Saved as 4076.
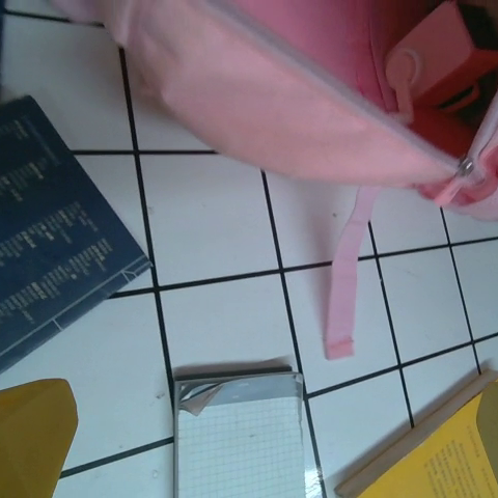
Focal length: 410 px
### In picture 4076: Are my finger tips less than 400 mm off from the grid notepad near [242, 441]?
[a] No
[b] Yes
[b] Yes

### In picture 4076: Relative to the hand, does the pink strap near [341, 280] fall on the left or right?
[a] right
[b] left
[a] right

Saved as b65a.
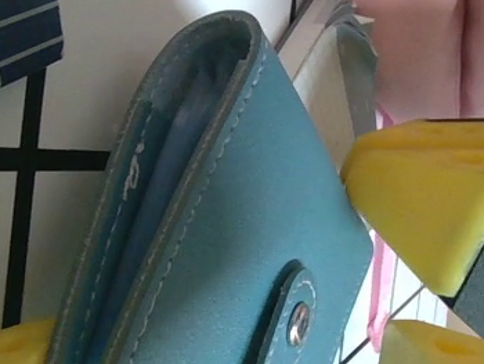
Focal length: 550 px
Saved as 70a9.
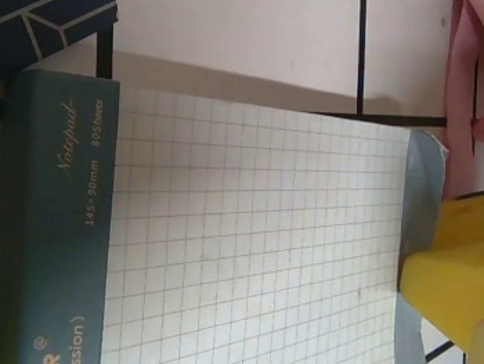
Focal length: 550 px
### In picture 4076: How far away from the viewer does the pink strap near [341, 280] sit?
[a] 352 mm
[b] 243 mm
[a] 352 mm

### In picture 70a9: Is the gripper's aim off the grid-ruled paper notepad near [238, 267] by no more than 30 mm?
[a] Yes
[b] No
[a] Yes

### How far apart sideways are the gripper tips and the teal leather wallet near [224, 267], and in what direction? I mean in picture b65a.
1 mm left

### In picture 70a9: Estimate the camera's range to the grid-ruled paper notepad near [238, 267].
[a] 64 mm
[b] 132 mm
[b] 132 mm

